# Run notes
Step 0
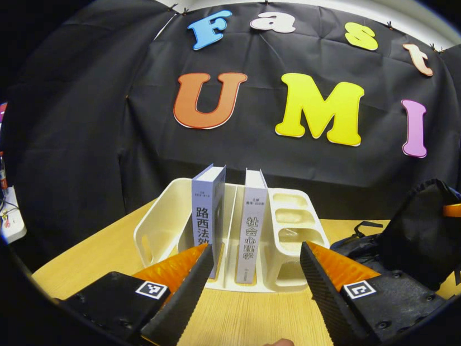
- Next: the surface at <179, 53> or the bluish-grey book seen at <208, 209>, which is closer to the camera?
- the bluish-grey book seen at <208, 209>
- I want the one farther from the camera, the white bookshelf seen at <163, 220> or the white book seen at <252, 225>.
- the white bookshelf
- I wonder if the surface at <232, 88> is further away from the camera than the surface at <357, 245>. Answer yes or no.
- yes
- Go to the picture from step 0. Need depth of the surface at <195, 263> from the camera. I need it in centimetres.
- around 11.2 cm
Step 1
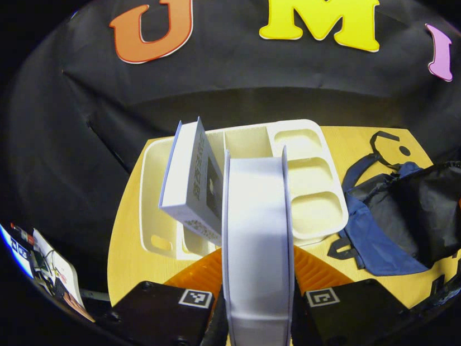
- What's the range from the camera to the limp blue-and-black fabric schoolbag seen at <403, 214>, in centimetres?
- around 26.5 cm
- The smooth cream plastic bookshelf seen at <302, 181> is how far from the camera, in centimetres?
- around 27.0 cm
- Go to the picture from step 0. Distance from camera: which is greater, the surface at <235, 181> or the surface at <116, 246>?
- the surface at <235, 181>
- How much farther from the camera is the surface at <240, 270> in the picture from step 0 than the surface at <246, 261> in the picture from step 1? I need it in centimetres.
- 18.1 cm
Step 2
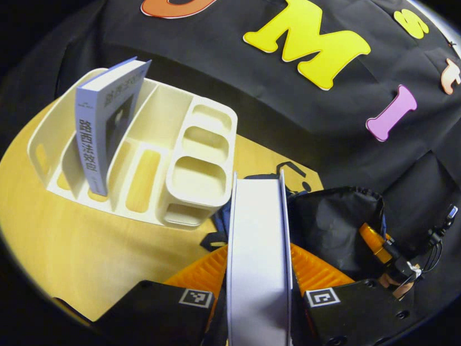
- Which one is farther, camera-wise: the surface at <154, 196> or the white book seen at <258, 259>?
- the surface at <154, 196>
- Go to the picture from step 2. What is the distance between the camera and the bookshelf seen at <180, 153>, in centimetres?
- around 25.9 cm
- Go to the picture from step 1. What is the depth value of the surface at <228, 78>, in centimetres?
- around 41.6 cm
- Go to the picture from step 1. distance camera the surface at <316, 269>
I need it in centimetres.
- around 8.8 cm
